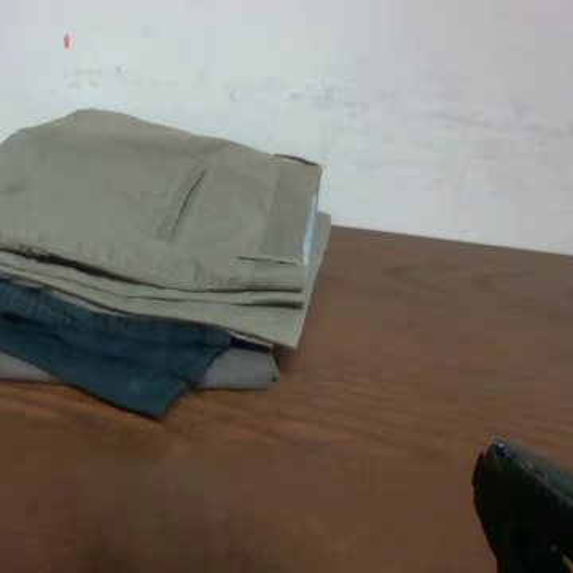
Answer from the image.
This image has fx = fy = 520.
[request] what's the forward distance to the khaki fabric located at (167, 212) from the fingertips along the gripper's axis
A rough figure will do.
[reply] 33 cm
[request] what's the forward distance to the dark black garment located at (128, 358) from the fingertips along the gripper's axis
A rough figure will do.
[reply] 21 cm
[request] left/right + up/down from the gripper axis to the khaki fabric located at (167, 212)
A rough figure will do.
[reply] 5 cm left and 6 cm down
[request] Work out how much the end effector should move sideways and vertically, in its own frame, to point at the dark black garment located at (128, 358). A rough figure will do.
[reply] 7 cm left and 12 cm down
